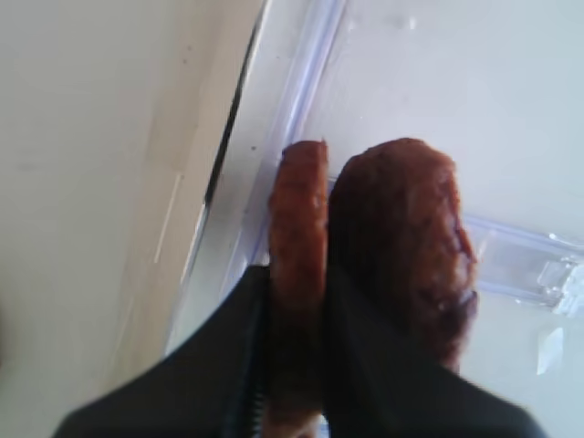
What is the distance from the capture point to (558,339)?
0.237m

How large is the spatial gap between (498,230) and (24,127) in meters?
0.196

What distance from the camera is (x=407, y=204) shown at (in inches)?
4.41

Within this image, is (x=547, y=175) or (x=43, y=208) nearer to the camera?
(x=43, y=208)

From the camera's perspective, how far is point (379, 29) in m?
0.165

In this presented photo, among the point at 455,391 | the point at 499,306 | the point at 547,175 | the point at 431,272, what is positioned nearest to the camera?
the point at 455,391

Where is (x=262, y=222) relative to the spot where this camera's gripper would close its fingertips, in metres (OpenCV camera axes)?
(-0.013, -0.018, 0.063)

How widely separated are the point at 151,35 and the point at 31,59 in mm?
40

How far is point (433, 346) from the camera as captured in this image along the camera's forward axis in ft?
0.321

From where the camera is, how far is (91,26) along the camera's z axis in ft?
0.482

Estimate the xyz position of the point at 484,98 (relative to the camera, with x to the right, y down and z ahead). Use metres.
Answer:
(0.076, -0.043, 0.181)

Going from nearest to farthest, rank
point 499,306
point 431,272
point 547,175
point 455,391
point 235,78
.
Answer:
point 455,391 → point 431,272 → point 235,78 → point 547,175 → point 499,306

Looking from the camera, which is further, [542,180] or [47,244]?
[542,180]

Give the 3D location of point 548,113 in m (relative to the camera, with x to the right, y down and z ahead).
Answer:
(0.106, -0.038, 0.187)

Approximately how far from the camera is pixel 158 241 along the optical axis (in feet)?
0.581

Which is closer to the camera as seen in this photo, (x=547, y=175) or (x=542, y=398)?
(x=547, y=175)

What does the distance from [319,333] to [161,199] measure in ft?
0.311

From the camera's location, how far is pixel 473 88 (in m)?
0.178

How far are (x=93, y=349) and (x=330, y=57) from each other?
0.504 ft

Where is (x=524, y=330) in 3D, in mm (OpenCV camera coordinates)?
(117, 65, 230)

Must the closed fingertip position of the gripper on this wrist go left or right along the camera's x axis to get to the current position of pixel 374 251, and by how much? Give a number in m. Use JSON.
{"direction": "right", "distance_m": 0.022}

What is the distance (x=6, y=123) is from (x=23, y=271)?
57 millimetres

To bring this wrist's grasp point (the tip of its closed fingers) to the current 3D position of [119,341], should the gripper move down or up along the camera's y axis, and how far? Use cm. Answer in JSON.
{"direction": "down", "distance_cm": 3.3}

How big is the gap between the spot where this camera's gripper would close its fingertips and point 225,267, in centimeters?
7.3

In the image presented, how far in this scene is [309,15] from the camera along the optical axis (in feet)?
0.526

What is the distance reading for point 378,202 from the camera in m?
0.125

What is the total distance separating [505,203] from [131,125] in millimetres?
159
